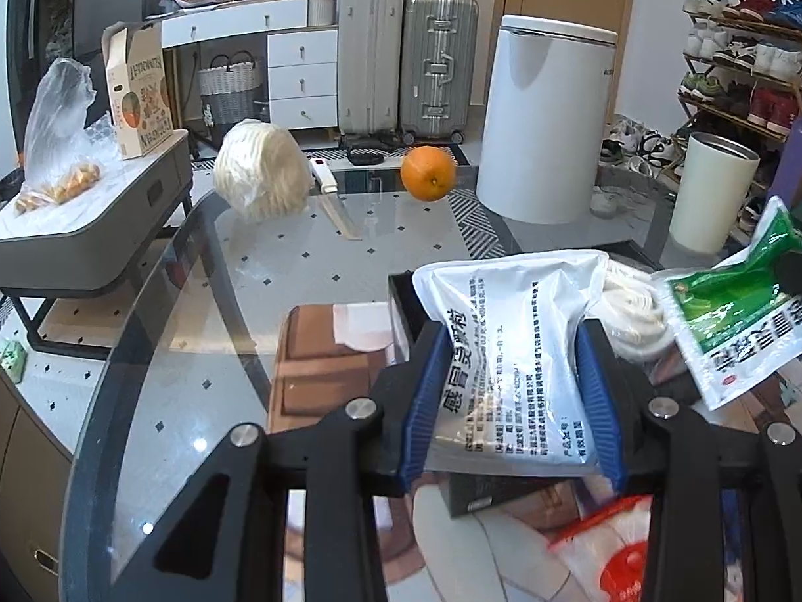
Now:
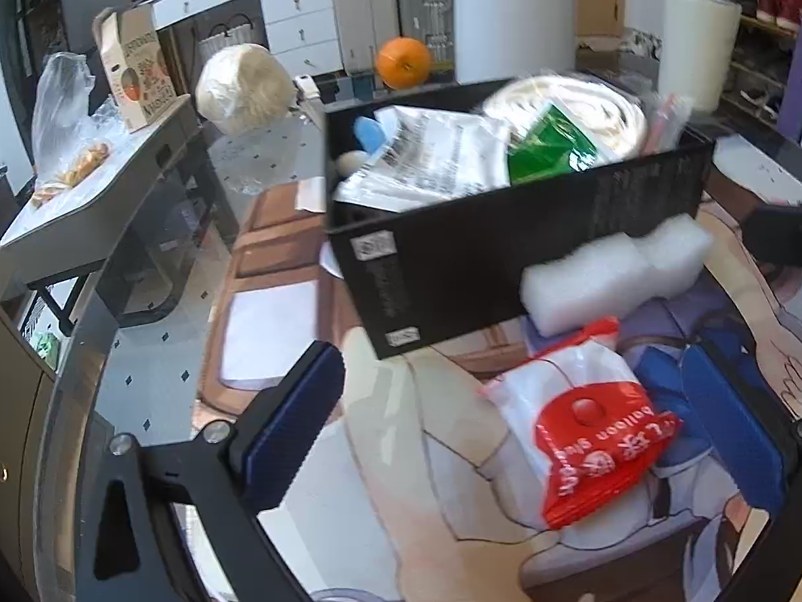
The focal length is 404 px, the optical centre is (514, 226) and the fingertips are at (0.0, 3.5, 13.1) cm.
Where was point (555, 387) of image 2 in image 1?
[613, 545]
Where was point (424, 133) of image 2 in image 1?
[496, 313]
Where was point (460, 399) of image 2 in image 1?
[529, 551]
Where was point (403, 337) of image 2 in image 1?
[479, 504]
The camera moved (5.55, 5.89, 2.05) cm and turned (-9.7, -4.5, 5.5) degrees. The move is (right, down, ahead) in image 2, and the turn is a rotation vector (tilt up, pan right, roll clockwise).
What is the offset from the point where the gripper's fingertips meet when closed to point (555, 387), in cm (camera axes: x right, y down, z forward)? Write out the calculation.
Match in image 1: (613, 545)
Lens distortion: too large to triangulate
Depth by eye ≈ 13.6 cm
Right of the camera ≈ 1.4 cm
Down from the camera ≈ 5.7 cm
From the fingertips = (right, down, depth) - fingertips = (1.4, 5.7, 13.6) - (0.0, 3.5, 13.1) = (1.4, 2.2, 0.5) cm
Between the fingers? no
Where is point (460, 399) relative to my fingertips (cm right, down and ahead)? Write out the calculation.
Match in image 1: (529, 551)
Lens distortion: too large to triangulate
Depth by eye ≈ 15.4 cm
Right of the camera ≈ -2.2 cm
Down from the camera ≈ 7.1 cm
From the fingertips = (right, down, depth) - fingertips = (-2.2, 7.1, 15.4) - (0.0, 3.5, 13.1) = (-2.2, 3.6, 2.3) cm
Between the fingers? no
